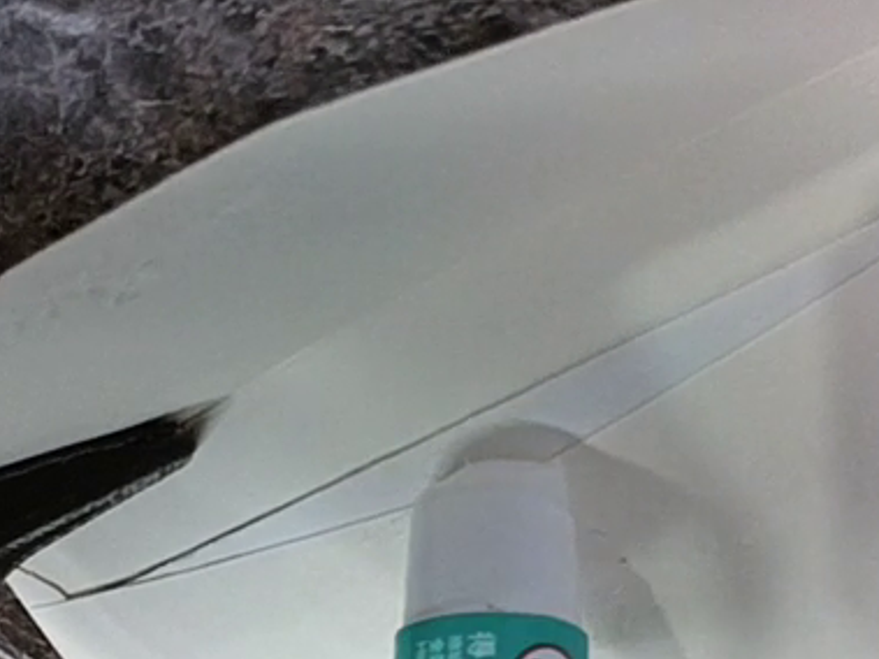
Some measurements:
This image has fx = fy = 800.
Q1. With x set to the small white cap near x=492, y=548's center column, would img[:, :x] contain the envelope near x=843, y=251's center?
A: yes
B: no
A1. B: no

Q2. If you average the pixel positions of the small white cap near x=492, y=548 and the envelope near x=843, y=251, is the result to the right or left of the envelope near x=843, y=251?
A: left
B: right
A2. A: left

